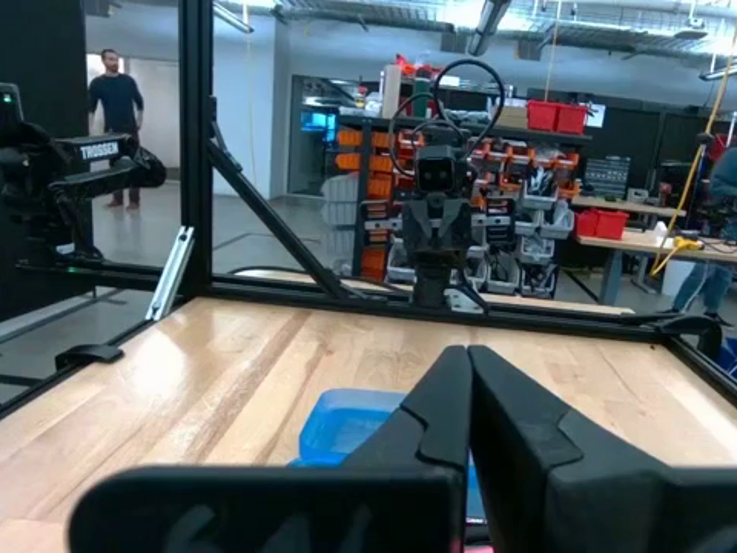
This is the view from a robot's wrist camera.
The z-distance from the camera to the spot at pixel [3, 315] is 271.8 centimeters.
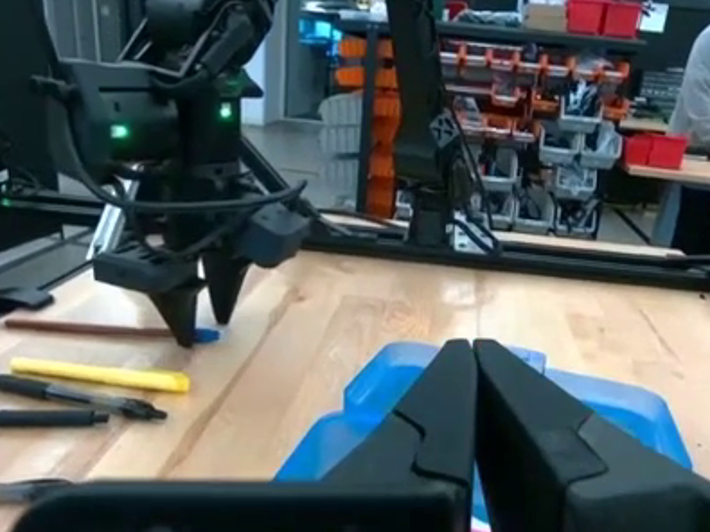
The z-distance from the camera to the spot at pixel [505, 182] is 234.3 centimeters.
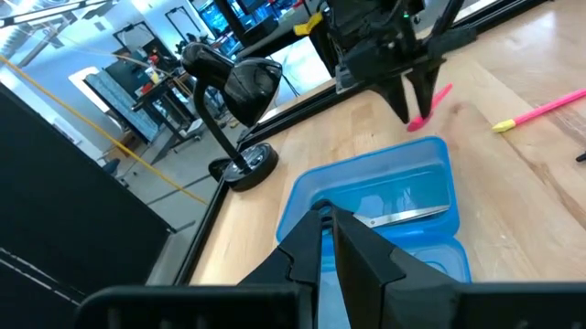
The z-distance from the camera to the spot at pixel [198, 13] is 465.9 centimeters.
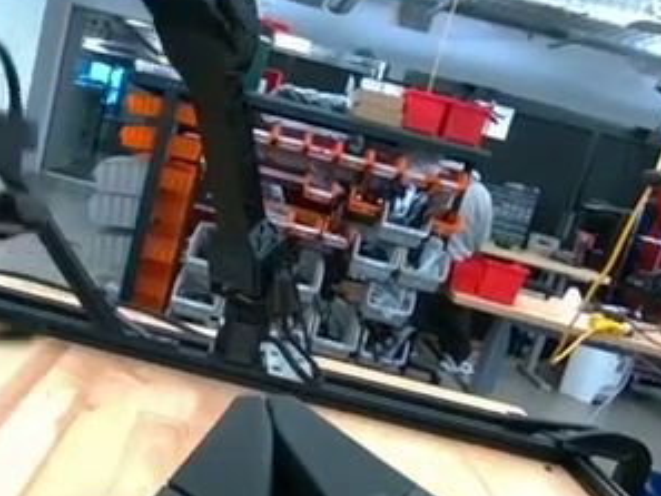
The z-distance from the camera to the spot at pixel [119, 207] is 283.0 centimeters.
